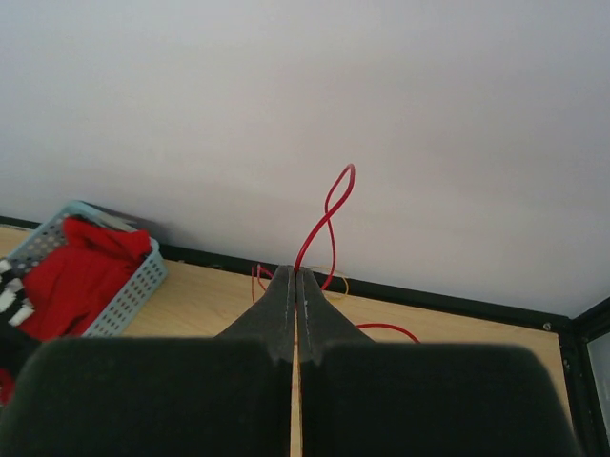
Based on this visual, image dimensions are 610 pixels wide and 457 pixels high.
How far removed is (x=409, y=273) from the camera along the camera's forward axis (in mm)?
602

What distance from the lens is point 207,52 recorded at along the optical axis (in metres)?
0.363

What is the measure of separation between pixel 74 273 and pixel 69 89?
0.969ft

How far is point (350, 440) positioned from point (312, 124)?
1.295 feet

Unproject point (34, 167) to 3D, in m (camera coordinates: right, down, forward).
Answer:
(-0.418, -0.096, 0.611)

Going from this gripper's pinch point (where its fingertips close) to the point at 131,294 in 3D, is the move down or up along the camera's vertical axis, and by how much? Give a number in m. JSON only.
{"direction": "down", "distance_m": 0.089}

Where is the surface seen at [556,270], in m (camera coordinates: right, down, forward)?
(0.367, 0.063, 0.502)

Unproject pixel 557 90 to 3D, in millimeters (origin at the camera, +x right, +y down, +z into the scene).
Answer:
(225, -114, 308)

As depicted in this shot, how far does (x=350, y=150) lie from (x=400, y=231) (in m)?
0.159

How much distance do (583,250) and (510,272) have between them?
99mm

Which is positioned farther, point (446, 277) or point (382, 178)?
point (446, 277)

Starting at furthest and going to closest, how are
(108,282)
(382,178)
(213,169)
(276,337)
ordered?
(108,282) → (213,169) → (382,178) → (276,337)

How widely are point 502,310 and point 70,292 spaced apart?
0.697m

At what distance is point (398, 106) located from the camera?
14.09 inches

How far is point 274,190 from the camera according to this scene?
1.672 ft

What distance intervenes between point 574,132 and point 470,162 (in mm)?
93

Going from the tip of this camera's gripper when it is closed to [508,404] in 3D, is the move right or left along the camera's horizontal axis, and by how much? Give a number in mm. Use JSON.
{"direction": "right", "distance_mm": 23}

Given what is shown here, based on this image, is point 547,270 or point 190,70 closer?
point 190,70

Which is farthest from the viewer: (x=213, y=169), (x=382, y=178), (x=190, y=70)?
(x=213, y=169)

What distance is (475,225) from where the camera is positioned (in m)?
0.468

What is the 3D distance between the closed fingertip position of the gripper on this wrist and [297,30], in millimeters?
257

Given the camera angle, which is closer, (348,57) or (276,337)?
(276,337)

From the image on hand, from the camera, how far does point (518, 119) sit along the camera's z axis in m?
0.337

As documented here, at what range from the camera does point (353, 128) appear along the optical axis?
15.44 inches

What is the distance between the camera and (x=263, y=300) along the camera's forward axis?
10.5cm

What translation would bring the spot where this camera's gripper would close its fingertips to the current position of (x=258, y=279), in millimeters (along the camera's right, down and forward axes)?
(-55, 74, 495)

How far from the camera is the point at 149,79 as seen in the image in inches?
16.02
